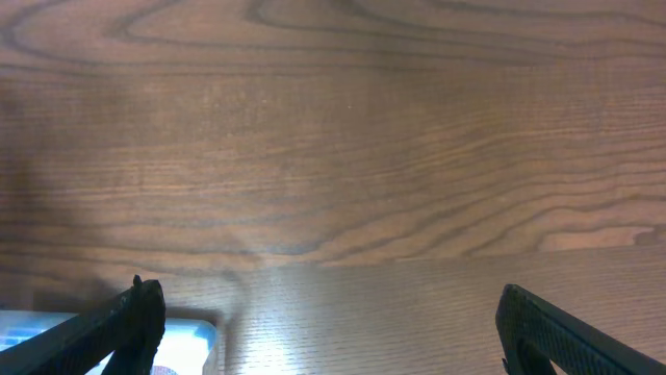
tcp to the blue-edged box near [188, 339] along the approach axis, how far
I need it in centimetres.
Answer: The blue-edged box near [188, 339]: 13.8 centimetres.
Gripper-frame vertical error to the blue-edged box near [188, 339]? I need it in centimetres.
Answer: The gripper should go 17.1 centimetres down.
